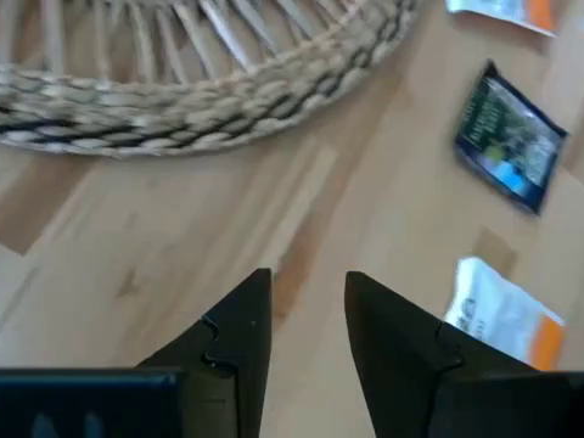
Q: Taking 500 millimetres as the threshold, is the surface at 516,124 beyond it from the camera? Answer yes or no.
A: no
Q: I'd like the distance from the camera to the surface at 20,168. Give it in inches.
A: 5.7 inches
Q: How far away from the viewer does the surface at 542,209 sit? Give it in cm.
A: 24.4 centimetres
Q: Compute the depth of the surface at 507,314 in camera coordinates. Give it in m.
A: 0.221 metres
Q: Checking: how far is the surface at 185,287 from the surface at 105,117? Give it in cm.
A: 7.5 centimetres
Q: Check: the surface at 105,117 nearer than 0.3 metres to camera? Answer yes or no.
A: yes
